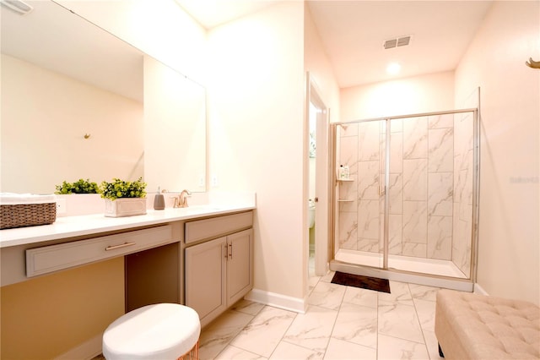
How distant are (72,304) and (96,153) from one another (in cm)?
91

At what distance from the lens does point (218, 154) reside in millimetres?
2271

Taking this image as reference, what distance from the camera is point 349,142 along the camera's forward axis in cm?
353

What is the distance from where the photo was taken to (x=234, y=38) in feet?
7.28

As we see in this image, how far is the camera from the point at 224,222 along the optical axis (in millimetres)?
1698

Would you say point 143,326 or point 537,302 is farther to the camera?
point 537,302

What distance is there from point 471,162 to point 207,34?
3.26m

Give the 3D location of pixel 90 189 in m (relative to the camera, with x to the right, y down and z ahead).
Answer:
(-1.13, 0.06, 1.41)

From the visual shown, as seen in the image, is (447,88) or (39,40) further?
(447,88)

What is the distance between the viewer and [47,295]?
1.20 metres

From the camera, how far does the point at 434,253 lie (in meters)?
3.15

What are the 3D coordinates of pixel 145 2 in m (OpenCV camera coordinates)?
(-0.97, -1.39, 1.74)

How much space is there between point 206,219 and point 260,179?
0.70 meters

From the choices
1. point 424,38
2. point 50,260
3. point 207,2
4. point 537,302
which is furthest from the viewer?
point 424,38

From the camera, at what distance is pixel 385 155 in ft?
9.77

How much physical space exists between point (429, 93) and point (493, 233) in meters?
2.26

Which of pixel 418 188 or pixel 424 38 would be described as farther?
pixel 418 188

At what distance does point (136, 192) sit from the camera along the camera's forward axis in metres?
1.40

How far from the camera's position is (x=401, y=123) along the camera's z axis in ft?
11.0

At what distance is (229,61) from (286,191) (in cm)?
144

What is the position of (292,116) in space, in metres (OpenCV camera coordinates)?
(0.20, -0.56, 1.95)

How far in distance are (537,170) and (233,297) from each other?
227 centimetres

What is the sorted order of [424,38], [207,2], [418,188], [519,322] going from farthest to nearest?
1. [418,188]
2. [424,38]
3. [207,2]
4. [519,322]
